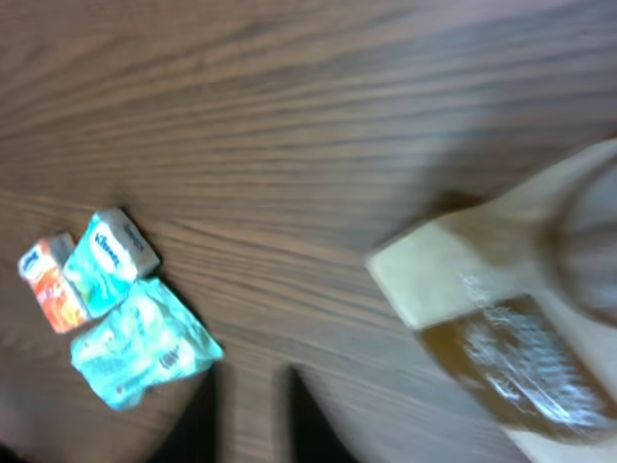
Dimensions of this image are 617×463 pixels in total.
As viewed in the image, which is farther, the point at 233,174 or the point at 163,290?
the point at 163,290

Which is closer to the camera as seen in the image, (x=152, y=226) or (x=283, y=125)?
(x=283, y=125)

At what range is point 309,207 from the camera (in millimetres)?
242

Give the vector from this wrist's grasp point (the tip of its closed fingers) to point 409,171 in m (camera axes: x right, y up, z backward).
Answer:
(0.060, 0.064, -0.121)

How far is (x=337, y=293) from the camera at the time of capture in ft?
0.825

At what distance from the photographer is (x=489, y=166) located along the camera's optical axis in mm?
202

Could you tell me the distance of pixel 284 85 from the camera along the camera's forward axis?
0.225 metres

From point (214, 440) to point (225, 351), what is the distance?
0.830ft

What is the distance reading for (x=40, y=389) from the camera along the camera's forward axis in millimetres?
431

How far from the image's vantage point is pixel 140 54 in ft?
0.832

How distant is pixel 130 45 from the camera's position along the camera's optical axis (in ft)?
0.834

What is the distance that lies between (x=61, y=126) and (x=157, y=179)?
9.8cm

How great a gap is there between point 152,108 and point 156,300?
0.131m

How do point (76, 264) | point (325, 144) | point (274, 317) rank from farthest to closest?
point (76, 264), point (274, 317), point (325, 144)

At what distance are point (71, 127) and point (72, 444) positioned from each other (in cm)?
35.8

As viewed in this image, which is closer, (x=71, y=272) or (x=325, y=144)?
(x=325, y=144)

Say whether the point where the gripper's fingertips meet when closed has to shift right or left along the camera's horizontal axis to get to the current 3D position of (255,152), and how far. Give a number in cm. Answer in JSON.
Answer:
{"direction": "left", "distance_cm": 2.1}

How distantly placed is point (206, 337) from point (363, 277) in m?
0.128

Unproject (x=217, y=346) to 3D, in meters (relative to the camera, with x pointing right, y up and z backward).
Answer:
(-0.066, -0.084, -0.299)

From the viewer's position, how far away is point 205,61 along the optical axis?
0.239 m

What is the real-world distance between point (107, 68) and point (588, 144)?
27.4 cm

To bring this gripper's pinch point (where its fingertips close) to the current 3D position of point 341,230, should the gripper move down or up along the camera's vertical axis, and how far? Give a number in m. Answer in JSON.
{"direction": "up", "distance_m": 0.035}

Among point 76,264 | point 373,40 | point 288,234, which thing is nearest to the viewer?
point 373,40

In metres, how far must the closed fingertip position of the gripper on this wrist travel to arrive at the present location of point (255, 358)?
0.206

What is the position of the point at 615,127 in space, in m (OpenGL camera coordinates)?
(0.123, 0.042, -0.181)

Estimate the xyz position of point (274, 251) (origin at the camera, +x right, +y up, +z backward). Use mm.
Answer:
(-22, -12, -259)

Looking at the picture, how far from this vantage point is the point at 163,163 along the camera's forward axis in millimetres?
272
